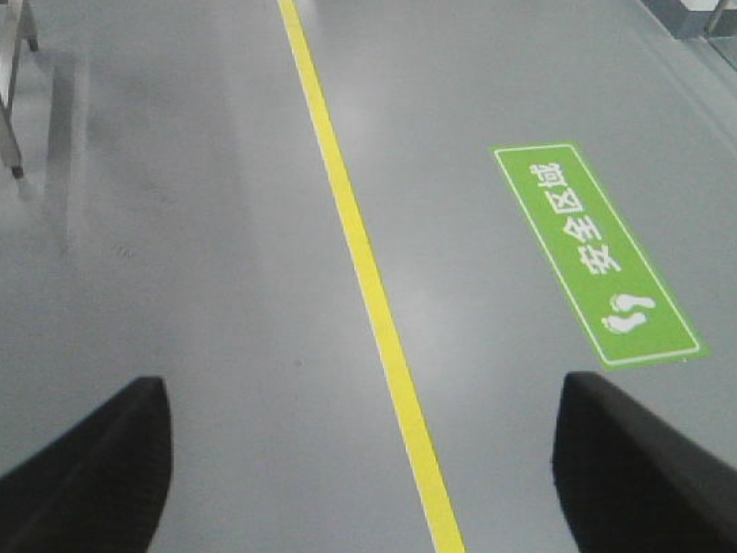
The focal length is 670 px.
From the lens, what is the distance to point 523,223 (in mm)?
1743

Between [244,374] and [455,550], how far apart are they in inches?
20.50

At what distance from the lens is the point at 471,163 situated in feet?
6.144

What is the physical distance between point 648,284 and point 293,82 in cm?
115.5

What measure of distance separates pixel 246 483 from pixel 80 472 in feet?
3.980

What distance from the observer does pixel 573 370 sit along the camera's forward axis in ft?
4.822

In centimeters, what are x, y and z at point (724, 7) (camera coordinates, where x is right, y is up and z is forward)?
(126.7, 95.9, 237.0)

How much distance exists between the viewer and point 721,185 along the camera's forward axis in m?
1.942

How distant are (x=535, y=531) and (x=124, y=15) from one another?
6.282ft

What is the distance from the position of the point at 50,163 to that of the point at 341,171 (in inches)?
28.82

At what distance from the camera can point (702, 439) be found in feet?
4.591

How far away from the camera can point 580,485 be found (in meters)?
0.111

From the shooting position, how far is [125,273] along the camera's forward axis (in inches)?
58.97

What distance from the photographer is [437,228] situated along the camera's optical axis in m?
1.695

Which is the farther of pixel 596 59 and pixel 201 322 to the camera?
pixel 596 59

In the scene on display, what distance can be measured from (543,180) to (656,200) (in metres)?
0.316

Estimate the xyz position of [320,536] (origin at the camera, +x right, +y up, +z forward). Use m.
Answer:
(-0.083, -0.451, 1.190)

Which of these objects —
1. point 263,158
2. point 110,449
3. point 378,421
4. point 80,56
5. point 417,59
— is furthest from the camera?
point 417,59

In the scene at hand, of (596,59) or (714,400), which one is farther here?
(596,59)

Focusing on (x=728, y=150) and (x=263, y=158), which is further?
(x=728, y=150)

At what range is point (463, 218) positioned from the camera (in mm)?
1732

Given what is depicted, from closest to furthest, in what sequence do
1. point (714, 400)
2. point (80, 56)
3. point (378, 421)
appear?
point (378, 421) → point (714, 400) → point (80, 56)

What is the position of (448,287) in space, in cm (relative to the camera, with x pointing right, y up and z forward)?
(18.8, -2.5, 157.7)
